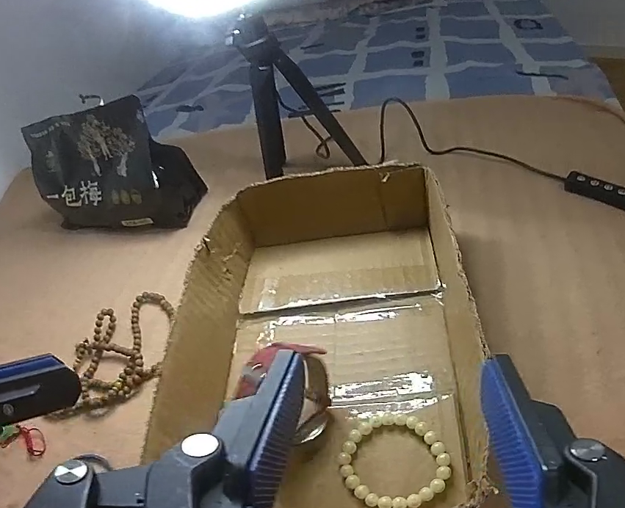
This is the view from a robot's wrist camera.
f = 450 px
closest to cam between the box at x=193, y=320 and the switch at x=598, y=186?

The box is closest.

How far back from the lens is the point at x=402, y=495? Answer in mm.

216 millimetres, roughly.

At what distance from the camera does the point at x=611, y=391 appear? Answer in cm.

The camera is 23 centimetres from the point at x=611, y=391.

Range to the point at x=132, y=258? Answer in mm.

461 millimetres or so.

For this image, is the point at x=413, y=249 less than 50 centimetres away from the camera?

yes

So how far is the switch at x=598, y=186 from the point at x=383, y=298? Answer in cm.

About 23 centimetres, straight-line.

